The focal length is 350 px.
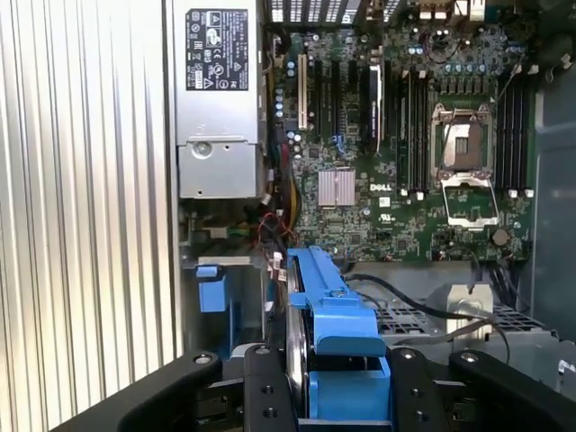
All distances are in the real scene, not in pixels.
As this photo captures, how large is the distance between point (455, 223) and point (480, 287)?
80 millimetres

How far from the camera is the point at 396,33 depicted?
423 mm

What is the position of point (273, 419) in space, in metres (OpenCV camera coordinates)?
(-0.003, 0.042, 0.072)

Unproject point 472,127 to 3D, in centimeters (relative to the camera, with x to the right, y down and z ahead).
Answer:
(22.5, -11.2, 43.1)

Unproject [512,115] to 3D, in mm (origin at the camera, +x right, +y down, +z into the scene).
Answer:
(276, -127, 431)

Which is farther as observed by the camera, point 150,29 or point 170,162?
point 150,29

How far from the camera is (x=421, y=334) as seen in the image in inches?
14.49

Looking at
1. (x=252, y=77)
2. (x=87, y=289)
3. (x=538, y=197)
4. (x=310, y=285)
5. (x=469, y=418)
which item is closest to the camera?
(x=469, y=418)

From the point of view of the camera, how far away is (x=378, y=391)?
0.09m

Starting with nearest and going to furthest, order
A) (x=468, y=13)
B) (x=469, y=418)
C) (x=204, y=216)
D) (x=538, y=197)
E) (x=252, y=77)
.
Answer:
1. (x=469, y=418)
2. (x=252, y=77)
3. (x=204, y=216)
4. (x=468, y=13)
5. (x=538, y=197)

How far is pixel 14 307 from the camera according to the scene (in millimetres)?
467

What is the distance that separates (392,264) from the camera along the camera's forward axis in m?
0.45

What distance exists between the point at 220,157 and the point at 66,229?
0.30 m

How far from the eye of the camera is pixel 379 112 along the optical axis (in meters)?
0.36

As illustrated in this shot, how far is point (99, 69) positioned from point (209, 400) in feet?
1.57

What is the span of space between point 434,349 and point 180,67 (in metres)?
0.36

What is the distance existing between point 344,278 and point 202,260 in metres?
0.21

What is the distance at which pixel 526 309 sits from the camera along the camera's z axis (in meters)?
0.46

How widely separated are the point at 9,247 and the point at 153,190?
0.679ft

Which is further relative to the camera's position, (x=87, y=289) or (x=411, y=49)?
(x=87, y=289)

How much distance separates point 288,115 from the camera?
1.397 feet

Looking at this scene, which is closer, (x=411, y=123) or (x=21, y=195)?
(x=411, y=123)

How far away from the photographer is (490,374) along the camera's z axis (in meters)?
0.09
